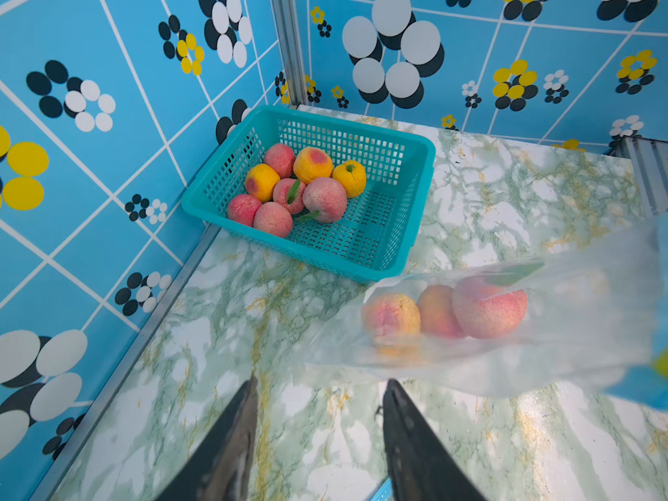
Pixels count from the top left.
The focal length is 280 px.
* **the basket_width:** 35 centimetres
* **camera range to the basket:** 45 centimetres
